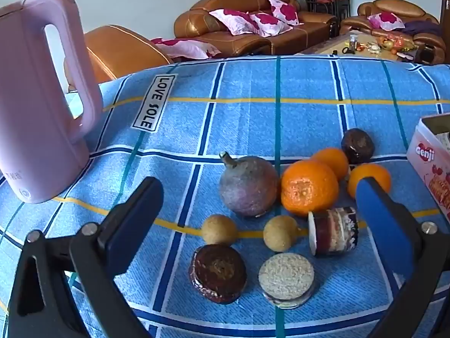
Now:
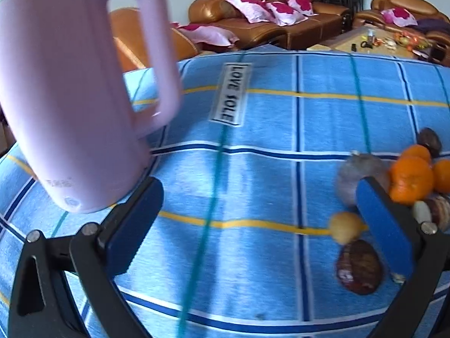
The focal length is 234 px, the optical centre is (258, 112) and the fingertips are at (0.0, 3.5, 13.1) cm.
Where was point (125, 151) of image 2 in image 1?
[63, 154]
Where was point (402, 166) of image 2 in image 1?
[292, 172]
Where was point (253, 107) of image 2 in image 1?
[169, 114]
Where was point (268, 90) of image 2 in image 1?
[185, 98]
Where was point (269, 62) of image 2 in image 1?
[195, 71]
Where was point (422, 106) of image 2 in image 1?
[357, 104]
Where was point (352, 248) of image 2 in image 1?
[201, 251]
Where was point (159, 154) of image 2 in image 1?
[94, 157]
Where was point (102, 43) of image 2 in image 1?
[38, 68]
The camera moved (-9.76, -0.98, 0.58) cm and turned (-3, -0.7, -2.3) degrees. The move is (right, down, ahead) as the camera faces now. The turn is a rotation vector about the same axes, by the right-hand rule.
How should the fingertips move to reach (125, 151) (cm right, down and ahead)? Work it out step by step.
Match in image 1: (63, 154)
Lens distortion: too large to triangulate
Depth ~ 19.2 cm
Right of the camera ~ -12.5 cm
Down from the camera ~ 3.7 cm
From the fingertips = (right, down, depth) - fingertips = (-12.5, 3.7, 19.2) - (0.0, 3.5, 13.1) = (-12.5, 0.2, 6.1) cm
Between the fingers? no
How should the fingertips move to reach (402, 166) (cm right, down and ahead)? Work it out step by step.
Match in image 1: (292, 172)
Lens distortion: too large to triangulate
Depth ~ 17.0 cm
Right of the camera ~ 12.4 cm
Down from the camera ~ 4.7 cm
From the fingertips = (right, down, depth) - fingertips = (12.4, 4.7, 17.0) - (0.0, 3.5, 13.1) = (12.4, 1.2, 3.9) cm
Between the fingers? no
